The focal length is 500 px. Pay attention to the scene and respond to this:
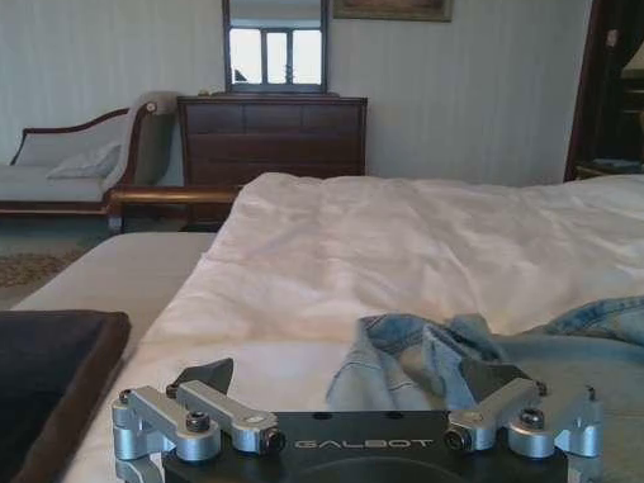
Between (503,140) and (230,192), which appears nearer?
(230,192)

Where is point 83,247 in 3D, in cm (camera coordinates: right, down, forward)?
(-141.9, 3.8, 295.7)

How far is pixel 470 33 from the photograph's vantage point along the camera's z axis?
11.577 feet

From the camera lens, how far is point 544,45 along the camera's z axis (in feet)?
11.728

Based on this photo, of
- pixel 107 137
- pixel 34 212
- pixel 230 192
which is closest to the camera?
pixel 230 192

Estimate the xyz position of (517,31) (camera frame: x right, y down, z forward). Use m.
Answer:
(1.378, -1.481, 3.539)

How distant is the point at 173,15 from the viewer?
339.7 cm

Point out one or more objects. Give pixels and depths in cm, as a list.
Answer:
- dresser (271, 138): 317.0 cm

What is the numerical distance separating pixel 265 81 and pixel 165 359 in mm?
3271

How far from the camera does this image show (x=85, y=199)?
2941mm

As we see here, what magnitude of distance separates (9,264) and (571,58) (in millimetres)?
3877

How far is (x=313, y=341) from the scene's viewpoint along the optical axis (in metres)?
0.569

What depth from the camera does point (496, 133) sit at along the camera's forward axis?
3.733 meters

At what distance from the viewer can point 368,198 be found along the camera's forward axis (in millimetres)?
1394

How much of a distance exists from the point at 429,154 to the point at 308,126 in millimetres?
1062

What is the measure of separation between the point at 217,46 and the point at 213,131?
0.734 metres

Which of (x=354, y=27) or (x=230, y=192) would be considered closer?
(x=230, y=192)

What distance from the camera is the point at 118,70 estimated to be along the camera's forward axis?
3.476m
